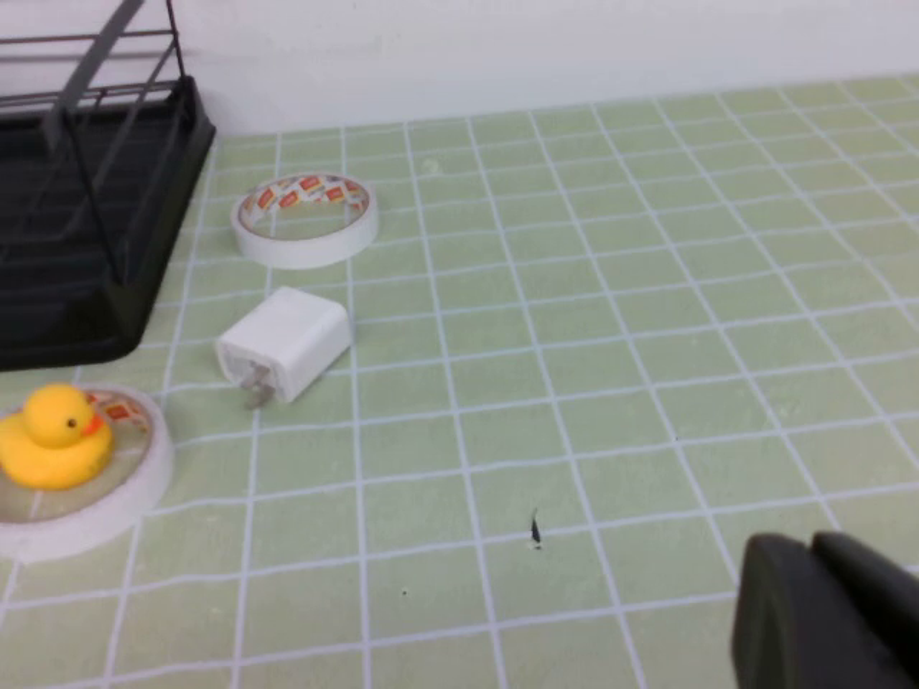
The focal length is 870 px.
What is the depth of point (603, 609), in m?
0.312
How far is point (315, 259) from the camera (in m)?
0.489
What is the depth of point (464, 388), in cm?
40.7
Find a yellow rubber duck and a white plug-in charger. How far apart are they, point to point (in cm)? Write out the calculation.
Yellow rubber duck: at (55, 444), depth ≈ 35.6 cm
White plug-in charger: at (295, 333), depth ≈ 40.3 cm
Offset across the image ≈ 9.9 cm
Depth offset = 40.3 - 35.6 = 4.7 cm
Distance = √(offset across the image² + depth offset²) = √(9.9² + 4.7²) = 11.0 cm
